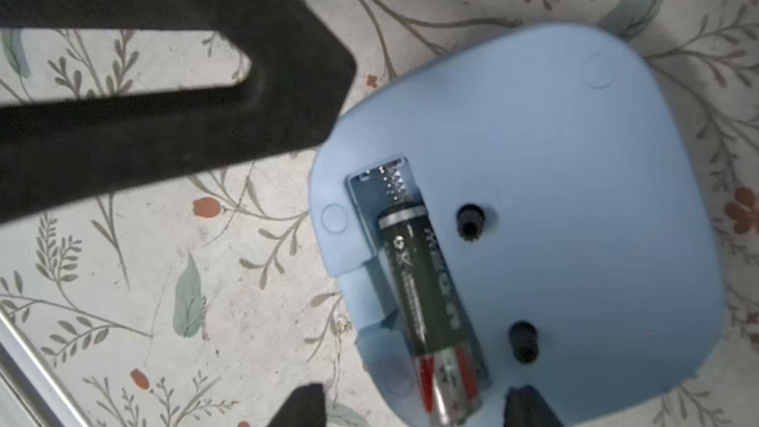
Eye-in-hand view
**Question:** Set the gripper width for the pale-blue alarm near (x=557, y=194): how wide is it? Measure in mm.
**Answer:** 86 mm

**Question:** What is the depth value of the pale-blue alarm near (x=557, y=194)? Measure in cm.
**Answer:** 9.9 cm

